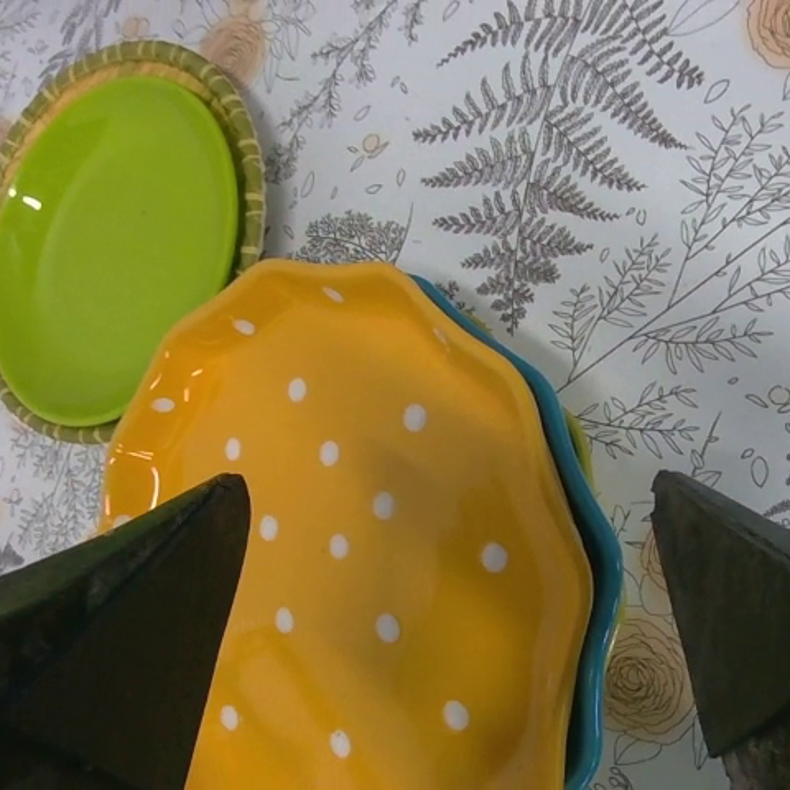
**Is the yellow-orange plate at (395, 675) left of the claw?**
Yes.

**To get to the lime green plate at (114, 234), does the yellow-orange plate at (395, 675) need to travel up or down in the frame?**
Up.

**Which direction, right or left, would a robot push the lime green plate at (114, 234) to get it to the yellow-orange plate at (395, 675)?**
Right.

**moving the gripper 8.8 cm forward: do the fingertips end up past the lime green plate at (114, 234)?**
No.

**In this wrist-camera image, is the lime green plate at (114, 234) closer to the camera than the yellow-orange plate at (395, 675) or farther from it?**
Farther.

